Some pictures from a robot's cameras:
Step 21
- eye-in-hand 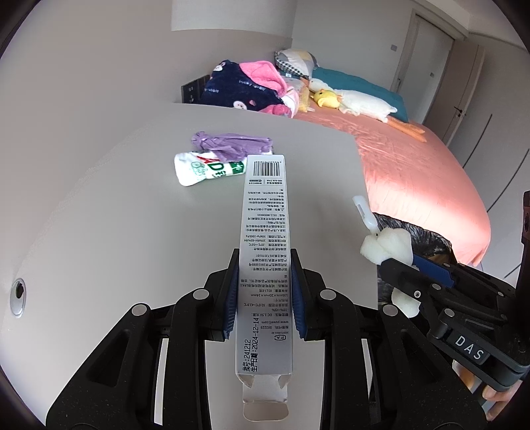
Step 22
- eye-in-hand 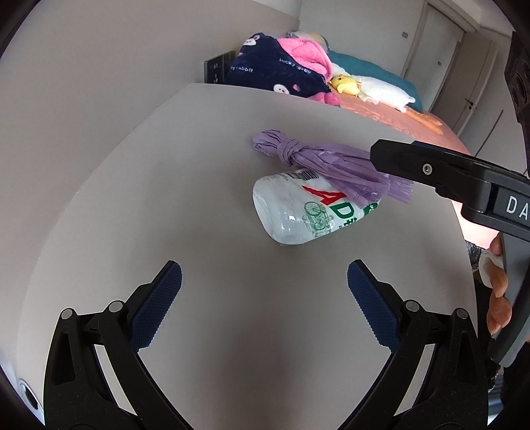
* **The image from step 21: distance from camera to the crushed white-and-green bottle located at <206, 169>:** 0.252 metres
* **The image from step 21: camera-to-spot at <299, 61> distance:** 1.475 metres
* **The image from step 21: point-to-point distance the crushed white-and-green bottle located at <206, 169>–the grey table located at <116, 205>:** 0.145 metres
